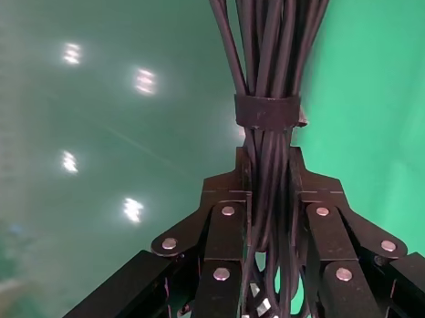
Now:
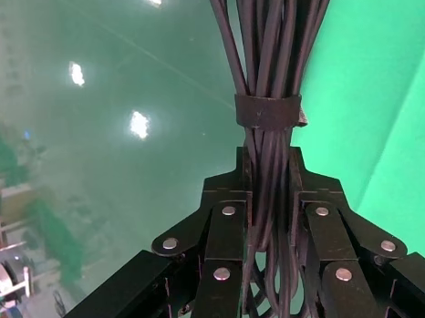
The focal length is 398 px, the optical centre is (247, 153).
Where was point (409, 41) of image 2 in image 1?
[340, 133]
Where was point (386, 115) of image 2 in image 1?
hidden
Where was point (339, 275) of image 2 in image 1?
on the gripper
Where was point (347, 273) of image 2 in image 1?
on the gripper
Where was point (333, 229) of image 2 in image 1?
on the gripper
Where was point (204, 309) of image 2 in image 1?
on the gripper
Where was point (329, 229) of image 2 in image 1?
on the gripper
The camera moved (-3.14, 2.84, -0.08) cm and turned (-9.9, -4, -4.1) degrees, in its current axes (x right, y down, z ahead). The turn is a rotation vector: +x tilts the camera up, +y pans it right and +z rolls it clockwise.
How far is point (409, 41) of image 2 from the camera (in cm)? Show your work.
Match in image 1: (340, 133)
Lens distortion: small
Corrected for the turn = (340, 133) rotated by (9.9, 4, 4.1) degrees = (376, 70)
Shift in x = 376 - 409 = -33 px
Pixels from centre = 376 - 247 = 129 px
Depth = (focal length × move right - pixels from centre × move ahead) / shift = (398 × (-3.14) - 129 × (-0.08)) / (-33) = (-1249.72 - (-10.32)) / (-33) = -1239.4 / (-33) = 37.6 cm
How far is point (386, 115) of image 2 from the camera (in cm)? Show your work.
Match in image 1: hidden, so can't triangulate
Depth by eye ≈ 41.7 cm
